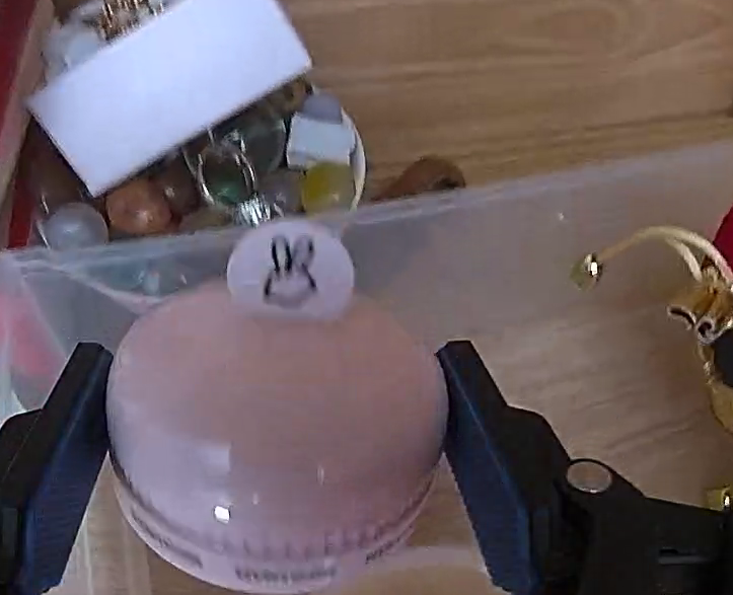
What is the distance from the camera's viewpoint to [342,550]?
0.090 meters

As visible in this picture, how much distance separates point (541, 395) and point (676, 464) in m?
0.058

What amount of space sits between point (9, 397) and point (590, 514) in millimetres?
110

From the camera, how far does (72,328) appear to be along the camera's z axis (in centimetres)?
16.0

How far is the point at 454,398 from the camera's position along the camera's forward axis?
0.106 metres

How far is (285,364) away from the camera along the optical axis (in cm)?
9.3

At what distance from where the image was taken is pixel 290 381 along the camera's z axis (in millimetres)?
91

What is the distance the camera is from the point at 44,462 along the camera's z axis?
0.254 ft

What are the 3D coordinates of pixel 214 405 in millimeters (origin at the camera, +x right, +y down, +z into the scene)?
(-21, 16, 87)

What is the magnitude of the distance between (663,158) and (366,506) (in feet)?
0.481

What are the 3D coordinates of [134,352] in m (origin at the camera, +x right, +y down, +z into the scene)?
(-0.037, 0.010, 0.096)

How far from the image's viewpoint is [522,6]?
0.769 feet

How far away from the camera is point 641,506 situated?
7.6cm

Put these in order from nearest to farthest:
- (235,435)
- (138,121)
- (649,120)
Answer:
(235,435), (138,121), (649,120)

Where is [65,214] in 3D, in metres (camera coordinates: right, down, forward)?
(-0.085, -0.022, 0.160)

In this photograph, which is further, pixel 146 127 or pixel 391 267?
pixel 391 267

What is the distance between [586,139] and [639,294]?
0.105m

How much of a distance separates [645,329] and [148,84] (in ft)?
0.652

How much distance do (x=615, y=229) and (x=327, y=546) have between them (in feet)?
0.493

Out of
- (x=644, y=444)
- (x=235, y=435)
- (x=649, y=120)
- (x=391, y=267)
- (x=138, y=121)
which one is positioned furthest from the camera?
(x=649, y=120)

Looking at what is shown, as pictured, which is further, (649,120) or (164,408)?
(649,120)

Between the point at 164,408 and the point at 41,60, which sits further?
the point at 41,60

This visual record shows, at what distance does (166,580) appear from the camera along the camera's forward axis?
165 mm
